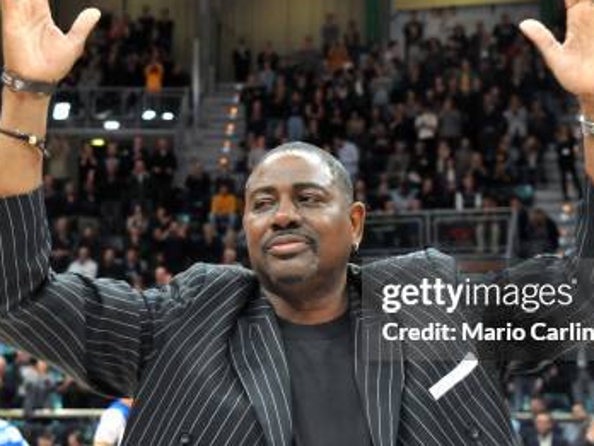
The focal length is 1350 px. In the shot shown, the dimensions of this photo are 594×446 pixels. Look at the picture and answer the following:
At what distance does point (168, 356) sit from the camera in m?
2.77

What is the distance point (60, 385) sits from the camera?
1542 cm

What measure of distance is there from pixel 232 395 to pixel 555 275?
70 centimetres

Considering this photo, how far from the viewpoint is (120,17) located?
104 feet

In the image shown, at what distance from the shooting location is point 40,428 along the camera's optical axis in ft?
46.0

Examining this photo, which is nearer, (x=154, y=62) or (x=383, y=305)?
(x=383, y=305)

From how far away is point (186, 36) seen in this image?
32.9 metres

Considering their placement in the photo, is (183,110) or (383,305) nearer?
(383,305)

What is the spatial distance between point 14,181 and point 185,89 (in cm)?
2313

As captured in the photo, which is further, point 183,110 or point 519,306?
point 183,110

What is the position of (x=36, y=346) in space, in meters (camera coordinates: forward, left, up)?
(2.66, 0.52, -0.24)

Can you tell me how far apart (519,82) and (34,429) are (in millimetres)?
13050

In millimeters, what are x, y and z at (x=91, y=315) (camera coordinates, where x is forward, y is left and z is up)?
(2731, 417, -187)

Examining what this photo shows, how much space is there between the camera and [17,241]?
260 centimetres

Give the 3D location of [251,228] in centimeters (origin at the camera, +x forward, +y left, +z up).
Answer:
(280, 9, -1)

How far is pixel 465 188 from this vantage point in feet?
67.2

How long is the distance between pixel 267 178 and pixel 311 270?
221mm

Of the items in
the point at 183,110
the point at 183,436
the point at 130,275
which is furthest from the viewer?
the point at 183,110

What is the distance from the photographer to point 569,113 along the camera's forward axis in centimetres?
2412

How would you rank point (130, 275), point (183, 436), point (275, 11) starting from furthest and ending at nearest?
point (275, 11) → point (130, 275) → point (183, 436)

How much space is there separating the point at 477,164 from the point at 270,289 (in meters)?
18.9

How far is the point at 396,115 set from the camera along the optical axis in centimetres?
2382

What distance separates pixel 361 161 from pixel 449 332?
779 inches
